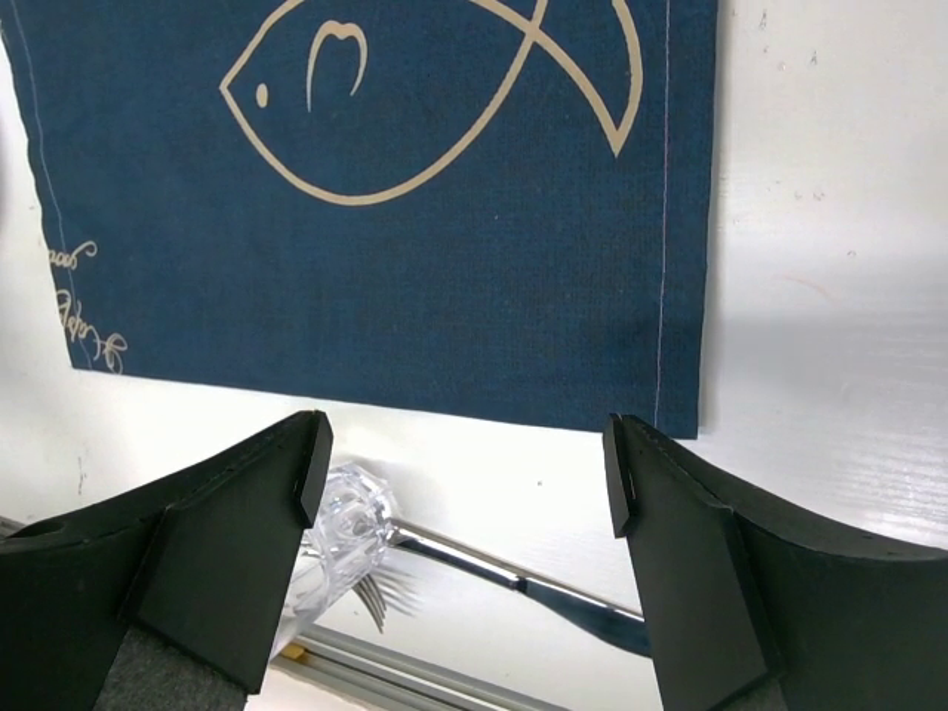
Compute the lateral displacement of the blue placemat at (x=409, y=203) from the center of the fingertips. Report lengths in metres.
Left by 0.033 m

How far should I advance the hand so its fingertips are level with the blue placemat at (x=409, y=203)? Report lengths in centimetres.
15.8 cm

